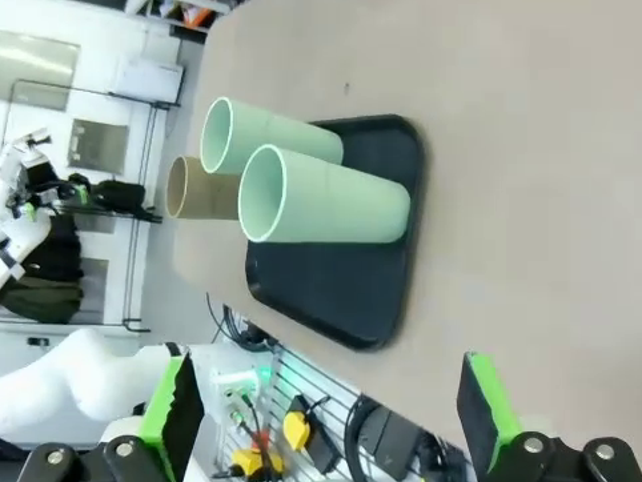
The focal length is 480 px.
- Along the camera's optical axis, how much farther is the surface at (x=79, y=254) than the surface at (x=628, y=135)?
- Seen from the camera, the surface at (x=79, y=254) lies further off than the surface at (x=628, y=135) by about 339.3 cm.
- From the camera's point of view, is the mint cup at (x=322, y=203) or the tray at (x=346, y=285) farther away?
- In terms of distance to the camera, between the tray at (x=346, y=285) and the mint cup at (x=322, y=203) the larger belongs to the tray.
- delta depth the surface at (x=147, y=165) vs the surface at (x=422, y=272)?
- Along the optical axis, the surface at (x=147, y=165) lies beyond the surface at (x=422, y=272) by 364.1 cm.
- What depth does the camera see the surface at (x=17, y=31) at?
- The distance between the camera and the surface at (x=17, y=31) comes out to 323.0 cm.
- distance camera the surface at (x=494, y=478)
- Along the camera's viewing axis, the surface at (x=494, y=478) is 8.3 cm out.
